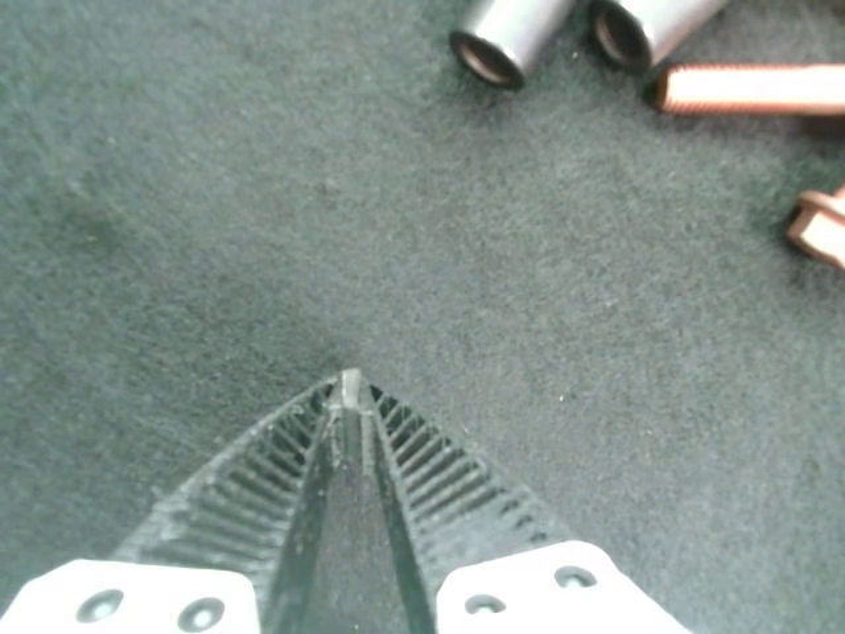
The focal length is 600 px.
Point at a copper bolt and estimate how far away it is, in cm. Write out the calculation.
Location: (708, 89)
Edges: (750, 65), (750, 112)
Span in the image = 112 - 65 = 47 px
Actual span ~ 1.1 cm
Depth = focal length * actual span / span in the image = 600 * 1.1 / 47 = 14.0 cm
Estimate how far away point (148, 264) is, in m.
0.149
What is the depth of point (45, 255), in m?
0.149
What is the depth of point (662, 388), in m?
0.155
